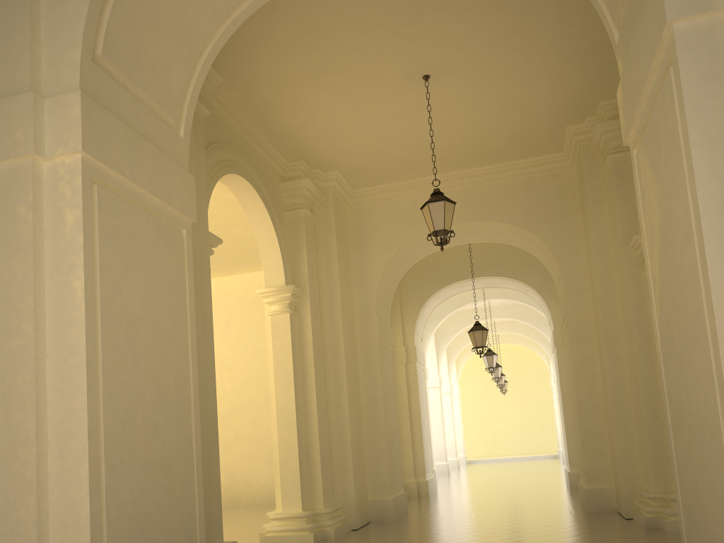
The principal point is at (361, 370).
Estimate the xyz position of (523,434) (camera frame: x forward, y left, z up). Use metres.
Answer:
(37.07, -9.67, -3.84)

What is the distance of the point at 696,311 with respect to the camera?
3.32m

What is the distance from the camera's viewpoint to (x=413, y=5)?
7.29m

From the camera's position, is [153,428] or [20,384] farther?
[153,428]

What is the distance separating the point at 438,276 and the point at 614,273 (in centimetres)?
679

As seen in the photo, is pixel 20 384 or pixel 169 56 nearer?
pixel 20 384

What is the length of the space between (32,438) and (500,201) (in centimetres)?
1001

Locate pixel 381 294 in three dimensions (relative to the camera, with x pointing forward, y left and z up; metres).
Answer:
(12.76, -0.40, 1.56)

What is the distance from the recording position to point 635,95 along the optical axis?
13.3ft

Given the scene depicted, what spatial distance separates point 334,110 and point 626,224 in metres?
4.82

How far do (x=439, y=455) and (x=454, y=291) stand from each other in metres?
9.63

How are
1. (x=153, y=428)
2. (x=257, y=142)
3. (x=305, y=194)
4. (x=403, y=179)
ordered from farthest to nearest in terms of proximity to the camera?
(x=403, y=179)
(x=305, y=194)
(x=257, y=142)
(x=153, y=428)

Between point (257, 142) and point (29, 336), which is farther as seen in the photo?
point (257, 142)

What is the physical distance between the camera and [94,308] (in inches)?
160

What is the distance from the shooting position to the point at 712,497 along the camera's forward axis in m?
3.40

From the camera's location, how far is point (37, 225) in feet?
13.3

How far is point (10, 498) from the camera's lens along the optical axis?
3.87 m

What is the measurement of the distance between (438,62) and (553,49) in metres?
1.56

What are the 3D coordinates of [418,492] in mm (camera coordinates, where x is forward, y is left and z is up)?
(16216, -1472, -3199)

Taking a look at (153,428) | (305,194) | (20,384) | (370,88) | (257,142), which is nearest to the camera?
(20,384)

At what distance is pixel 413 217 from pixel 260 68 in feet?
15.7

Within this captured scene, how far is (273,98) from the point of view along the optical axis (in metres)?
9.02

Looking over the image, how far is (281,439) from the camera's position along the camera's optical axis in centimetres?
1034
